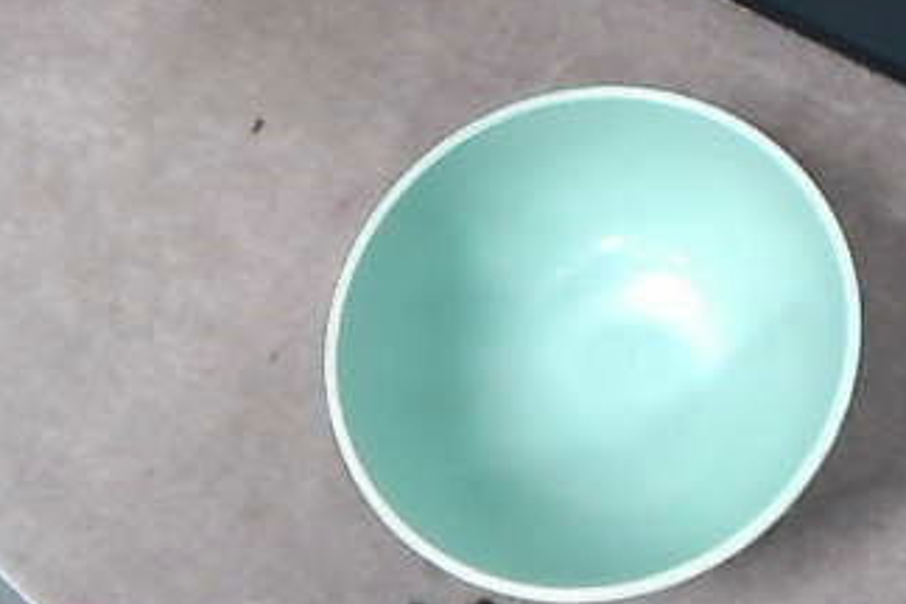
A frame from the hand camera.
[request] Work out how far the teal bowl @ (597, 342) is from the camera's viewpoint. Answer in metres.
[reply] 0.34
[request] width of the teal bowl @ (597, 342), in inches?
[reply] 5
